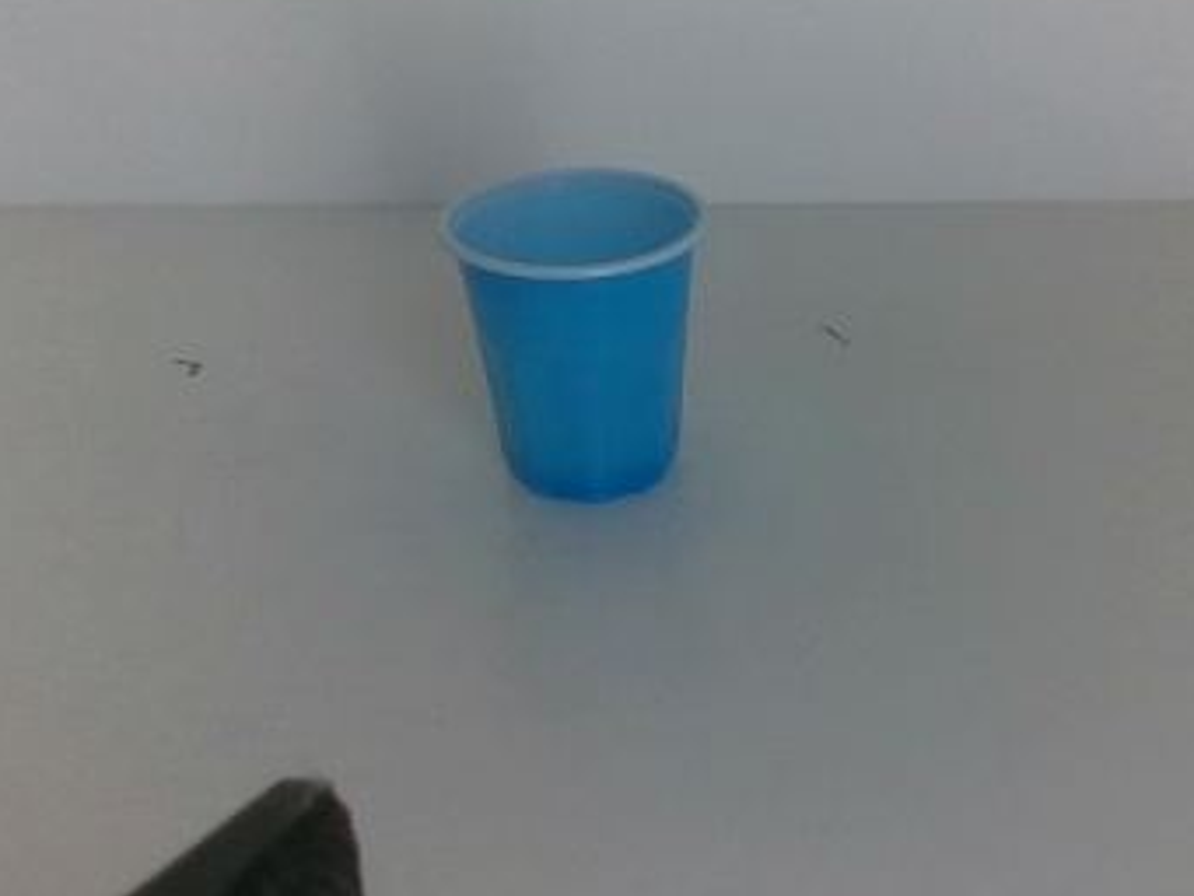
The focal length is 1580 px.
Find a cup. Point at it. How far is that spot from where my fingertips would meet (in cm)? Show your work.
Where the fingertips would meet: pixel (855, 884), depth ≈ 11.9 cm
Cup: pixel (575, 432), depth ≈ 43.8 cm
Ahead = object depth - fingertip depth = 43.8 - 11.9 = 31.9 cm
Right of the fingertips ≈ -6.0 cm
Down from the fingertips ≈ -4.0 cm
Distance = sqrt(ahead^2 + right^2 + down^2) = sqrt(31.9^2 + (-6.0)^2 + (-4.0)^2) = 32.7 cm
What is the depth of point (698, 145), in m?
0.631
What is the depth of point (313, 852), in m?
0.104
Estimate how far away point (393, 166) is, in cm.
63.2
